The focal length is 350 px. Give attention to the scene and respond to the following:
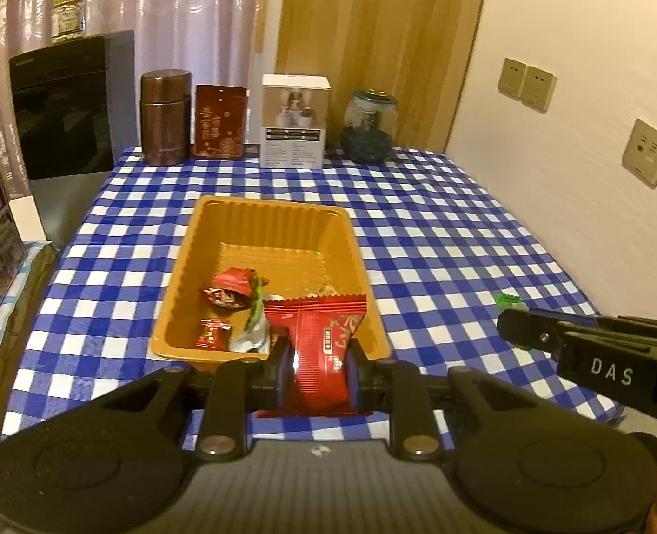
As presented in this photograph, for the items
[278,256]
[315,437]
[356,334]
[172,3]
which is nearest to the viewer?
[315,437]

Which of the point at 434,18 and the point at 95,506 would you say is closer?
the point at 95,506

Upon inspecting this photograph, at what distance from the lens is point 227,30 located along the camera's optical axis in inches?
48.05

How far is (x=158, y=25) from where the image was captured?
3.681ft

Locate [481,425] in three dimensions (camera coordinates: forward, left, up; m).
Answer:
(0.065, -0.033, -0.035)

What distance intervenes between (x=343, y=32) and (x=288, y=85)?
22.8 cm

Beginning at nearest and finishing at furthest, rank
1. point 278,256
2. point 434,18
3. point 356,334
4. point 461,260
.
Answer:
point 356,334
point 278,256
point 461,260
point 434,18

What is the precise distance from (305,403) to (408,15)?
2.840 feet

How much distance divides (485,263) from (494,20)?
0.641 meters

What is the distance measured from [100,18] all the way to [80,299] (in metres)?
1.505

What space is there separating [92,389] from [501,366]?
1.529 ft

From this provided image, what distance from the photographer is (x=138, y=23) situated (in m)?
1.078

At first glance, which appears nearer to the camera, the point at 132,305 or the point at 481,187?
the point at 132,305

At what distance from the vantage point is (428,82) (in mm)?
792

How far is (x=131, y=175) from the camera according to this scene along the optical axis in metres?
0.602

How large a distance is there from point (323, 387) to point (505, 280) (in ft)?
1.605

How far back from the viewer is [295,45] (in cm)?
66.1

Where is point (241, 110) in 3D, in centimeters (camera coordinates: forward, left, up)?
(64.1, 17.7, 31.7)

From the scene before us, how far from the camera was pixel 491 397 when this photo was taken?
81 mm

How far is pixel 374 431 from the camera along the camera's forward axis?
304mm

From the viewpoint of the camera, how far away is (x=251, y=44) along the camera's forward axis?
1.300m

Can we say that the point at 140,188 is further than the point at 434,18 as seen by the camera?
No

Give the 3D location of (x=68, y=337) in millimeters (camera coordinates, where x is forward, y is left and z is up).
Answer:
(310, 296, -82)
